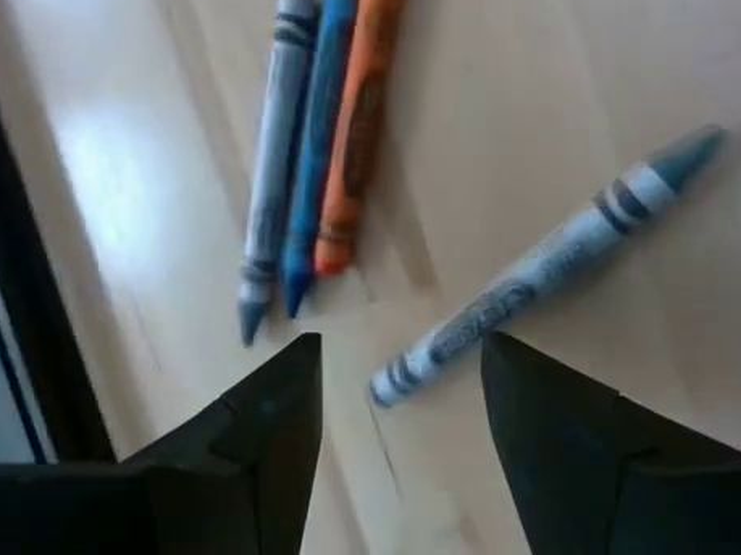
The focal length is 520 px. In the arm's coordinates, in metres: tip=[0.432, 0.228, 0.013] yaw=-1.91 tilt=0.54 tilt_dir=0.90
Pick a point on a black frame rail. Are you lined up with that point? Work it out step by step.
Black frame rail: pixel (16, 250)
Spot straight below the gripper: (433, 341)
Gap right in the picture ≈ -0.155 m
Gap up in the picture ≈ 0.011 m
Picture right, in the arm's axes = (cos(yaw), sin(yaw)) = (cos(-1.91), sin(-1.91)) = (-0.333, -0.943)
Picture up, in the arm's axes = (-sin(yaw), cos(yaw)) = (0.943, -0.333)
Move = gap right × picture right + gap up × picture up = -0.155 × (-0.333, -0.943) + 0.011 × (0.943, -0.333) = (0.062, 0.143) m
Target = tip + move = (0.432, 0.228) + (0.062, 0.143) = (0.494, 0.371) m
Distance to move = √(0.062² + 0.143²) = 0.156 m
Lined up (within 0.02 m)? 0.156 ≥ 0.02, so no
